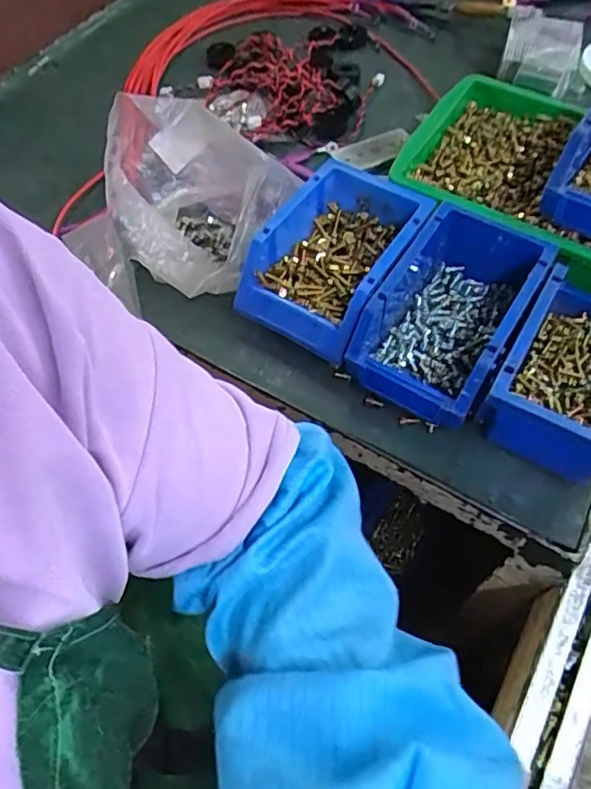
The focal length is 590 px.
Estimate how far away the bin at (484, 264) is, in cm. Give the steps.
Opposite edges: (497, 223), (394, 404)
Real size ≈ 17.0 cm
Size in the image = sqrt((497 - 394)^2 + (404 - 223)^2) = 208 px
Depth = focal length * real size / size in the image = 590 * 17.0 / 208 = 48.2 cm
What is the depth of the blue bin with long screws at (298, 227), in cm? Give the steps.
Opposite edges: (376, 175), (280, 334)
Real size ≈ 16.0 cm
Size in the image = sqrt((376 - 280)^2 + (334 - 175)^2) = 186 px
Depth = focal length * real size / size in the image = 590 * 16.0 / 186 = 50.8 cm
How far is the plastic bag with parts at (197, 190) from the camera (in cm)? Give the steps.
Opposite edges: (115, 96), (283, 203)
Real size ≈ 17.4 cm
Size in the image = sqrt((283 - 115)^2 + (203 - 96)^2) = 199 px
Depth = focal length * real size / size in the image = 590 * 17.4 / 199 = 51.6 cm
